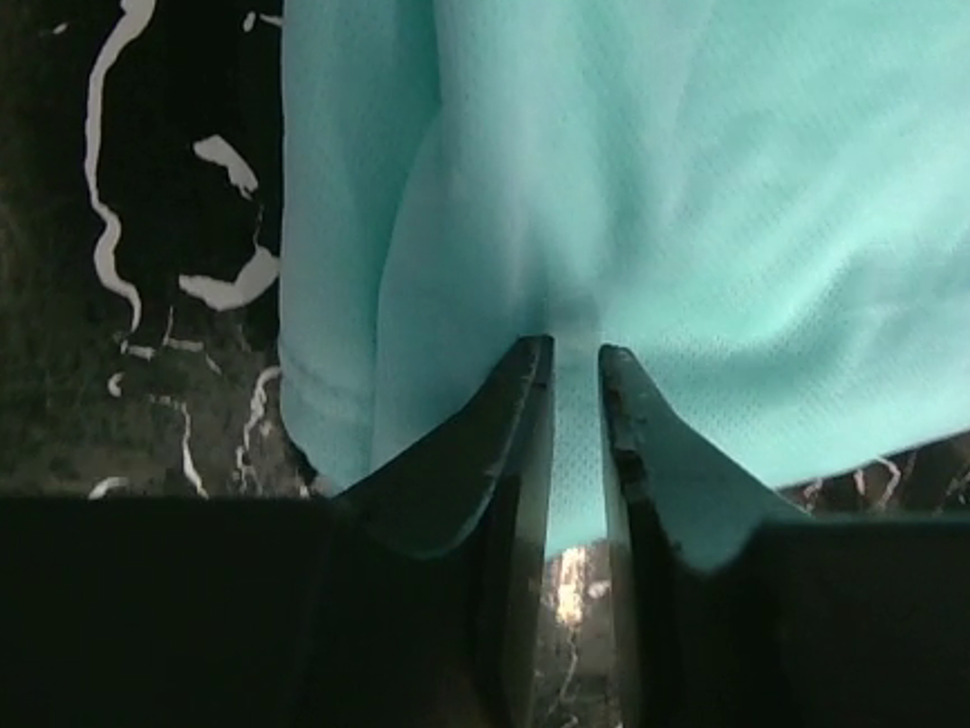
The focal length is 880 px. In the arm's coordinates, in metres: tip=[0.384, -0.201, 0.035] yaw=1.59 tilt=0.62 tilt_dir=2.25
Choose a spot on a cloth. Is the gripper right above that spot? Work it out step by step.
Cloth: pixel (762, 88)
Going straight down, the gripper lands at: (558, 347)
Error right in the image ≈ 0.042 m
Error up in the image ≈ 0.040 m
Image right, in the arm's axes = (cos(yaw), sin(yaw)) = (cos(1.59), sin(1.59)) = (-0.019, 1.000)
Image up, in the arm's axes = (-sin(yaw), cos(yaw)) = (-1.000, -0.019)
Move = error right × image right + error up × image up = 0.042 × (-0.019, 1.000) + 0.040 × (-1.000, -0.019) = (-0.041, 0.041) m
Target = tip + move = (0.384, -0.201) + (-0.041, 0.041) = (0.343, -0.160) m
Distance to move = √((-0.041)² + 0.041²) = 0.058 m
Lined up (within 0.02 m)? 0.058 ≥ 0.02, so no
